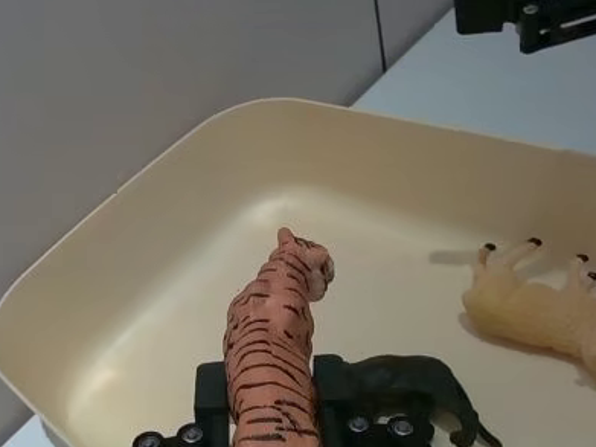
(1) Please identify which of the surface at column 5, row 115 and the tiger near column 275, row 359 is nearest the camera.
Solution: the tiger near column 275, row 359
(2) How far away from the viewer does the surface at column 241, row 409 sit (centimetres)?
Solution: 14.7 centimetres
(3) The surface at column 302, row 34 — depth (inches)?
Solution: 17.7 inches
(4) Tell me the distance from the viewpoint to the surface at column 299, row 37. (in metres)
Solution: 0.446 metres
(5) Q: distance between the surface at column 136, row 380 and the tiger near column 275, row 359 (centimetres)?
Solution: 18.9 centimetres
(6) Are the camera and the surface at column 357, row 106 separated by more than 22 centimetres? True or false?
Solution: true
